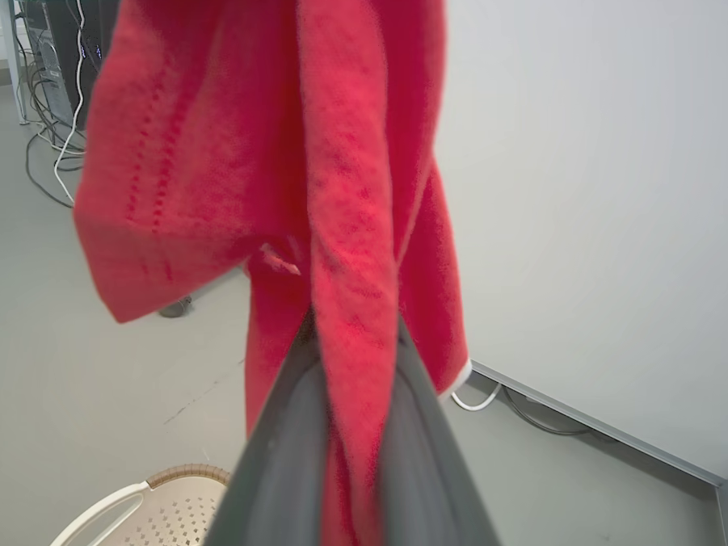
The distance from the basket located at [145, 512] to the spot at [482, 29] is 24.4in.
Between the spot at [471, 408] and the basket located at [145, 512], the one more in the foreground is the basket located at [145, 512].
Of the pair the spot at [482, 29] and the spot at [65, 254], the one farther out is the spot at [65, 254].
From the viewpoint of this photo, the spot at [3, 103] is 64.4in away.
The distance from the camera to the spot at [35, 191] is 42.9in.
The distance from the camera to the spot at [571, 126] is 17.0in.
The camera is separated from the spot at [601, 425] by 23.2in.
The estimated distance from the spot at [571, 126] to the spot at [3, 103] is 89.4in.
